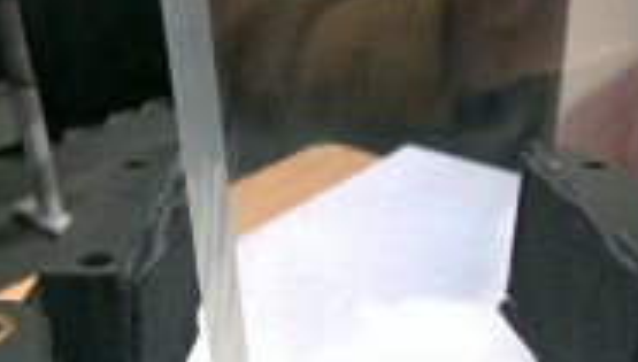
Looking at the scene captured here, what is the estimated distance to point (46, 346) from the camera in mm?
74

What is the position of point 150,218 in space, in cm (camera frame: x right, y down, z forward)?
(-2.1, 0.5, 9.4)

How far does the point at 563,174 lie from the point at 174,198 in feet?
0.178

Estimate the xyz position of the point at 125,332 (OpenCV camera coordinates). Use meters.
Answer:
(-0.021, 0.017, 0.080)

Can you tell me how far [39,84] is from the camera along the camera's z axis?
228.3cm

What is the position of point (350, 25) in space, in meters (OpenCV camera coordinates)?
(0.004, -0.020, 0.101)

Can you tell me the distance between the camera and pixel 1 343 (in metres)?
0.073

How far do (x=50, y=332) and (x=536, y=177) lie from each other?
7.1 centimetres

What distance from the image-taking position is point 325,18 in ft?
0.321

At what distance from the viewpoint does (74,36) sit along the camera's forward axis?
2.332 meters

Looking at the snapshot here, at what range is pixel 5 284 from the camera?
1769mm

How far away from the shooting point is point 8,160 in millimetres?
2442

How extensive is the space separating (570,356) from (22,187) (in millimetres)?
2364

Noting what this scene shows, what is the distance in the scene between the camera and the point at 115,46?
2476 millimetres

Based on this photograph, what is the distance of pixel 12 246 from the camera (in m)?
1.929
